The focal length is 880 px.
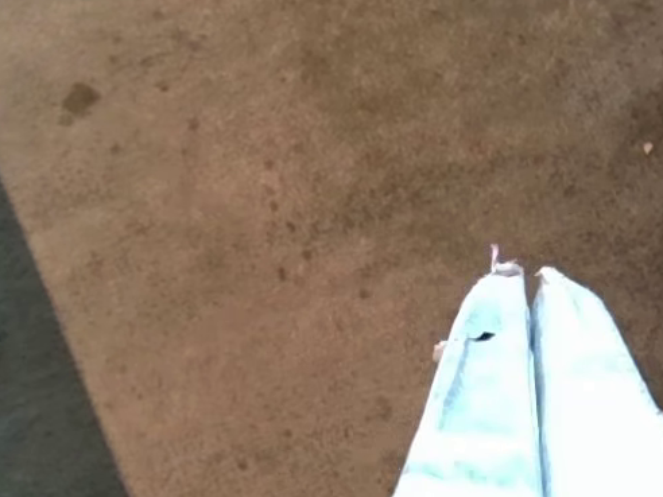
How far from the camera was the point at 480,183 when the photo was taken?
564 mm

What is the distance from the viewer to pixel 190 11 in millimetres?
591

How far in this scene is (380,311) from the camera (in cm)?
57.7

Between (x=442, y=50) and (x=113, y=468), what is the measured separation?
35.6 centimetres

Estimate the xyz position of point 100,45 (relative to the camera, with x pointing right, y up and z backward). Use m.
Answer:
(-0.145, 0.128, -0.601)

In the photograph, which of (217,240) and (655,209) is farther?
(217,240)

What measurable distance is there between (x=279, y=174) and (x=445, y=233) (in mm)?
114

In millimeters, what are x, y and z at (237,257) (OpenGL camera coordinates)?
(-60, -8, -591)

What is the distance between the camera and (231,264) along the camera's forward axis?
0.592 meters

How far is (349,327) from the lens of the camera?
1.905 feet

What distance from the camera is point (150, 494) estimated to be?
1.990 ft

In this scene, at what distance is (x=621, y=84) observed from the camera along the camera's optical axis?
1.798ft

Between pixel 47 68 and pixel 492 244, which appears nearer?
pixel 492 244

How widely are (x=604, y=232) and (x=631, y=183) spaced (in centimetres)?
3.5

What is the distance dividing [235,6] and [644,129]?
27.2cm

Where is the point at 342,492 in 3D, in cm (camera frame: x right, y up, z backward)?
(0.8, -16.7, -58.5)

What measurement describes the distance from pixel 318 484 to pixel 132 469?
129 mm

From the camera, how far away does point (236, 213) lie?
590mm

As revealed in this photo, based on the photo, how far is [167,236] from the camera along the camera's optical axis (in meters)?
0.599

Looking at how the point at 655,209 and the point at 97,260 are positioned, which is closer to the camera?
the point at 655,209

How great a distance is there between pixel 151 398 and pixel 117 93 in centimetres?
20.1
